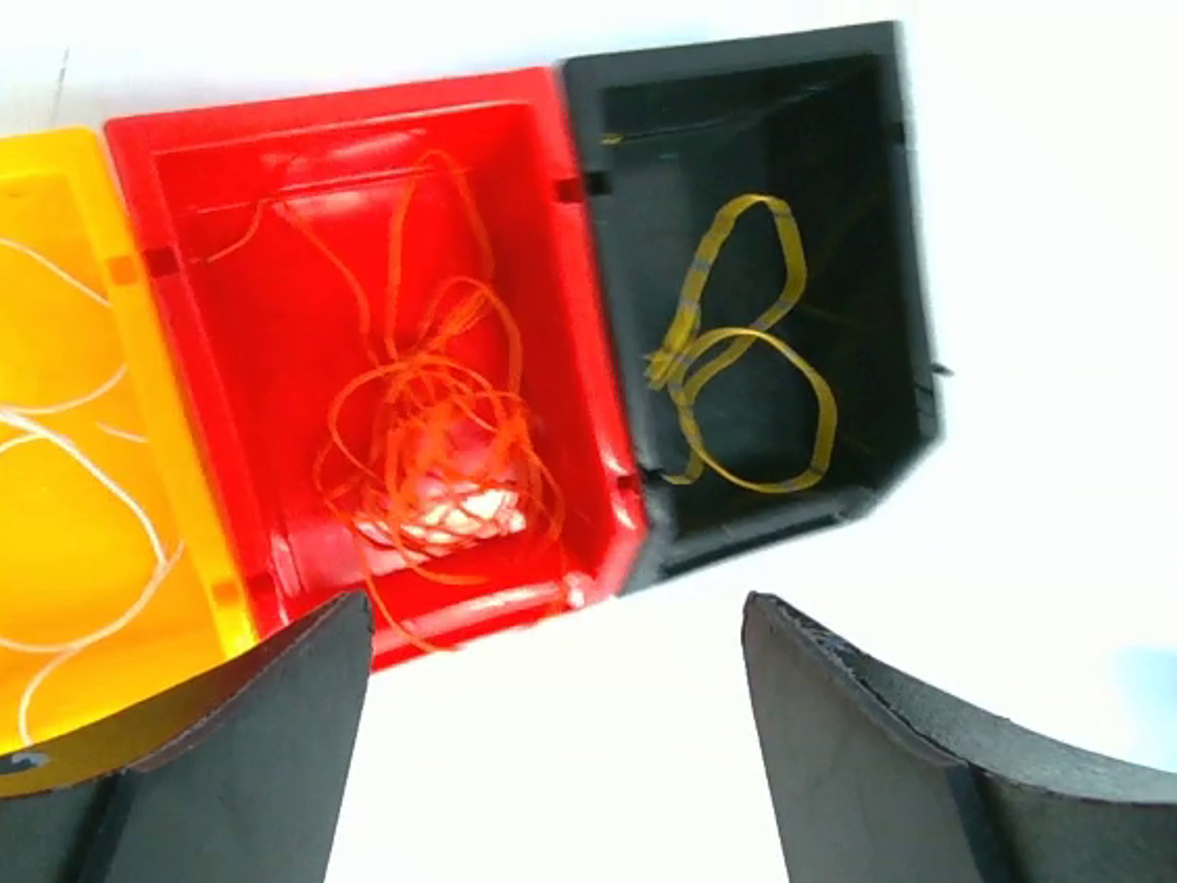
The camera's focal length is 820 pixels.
Query: Quick question, how long is the black bin at (789,115)?
Result: 17 cm
Query: The red tray at (259,314) — depth?
Result: 28 cm
